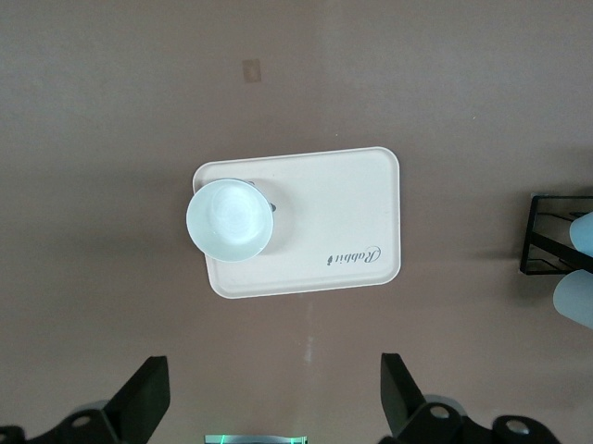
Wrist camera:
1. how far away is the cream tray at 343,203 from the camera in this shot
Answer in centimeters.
55.3
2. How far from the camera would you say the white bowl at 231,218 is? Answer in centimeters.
53.7
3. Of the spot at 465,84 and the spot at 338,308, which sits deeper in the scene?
spot at 338,308
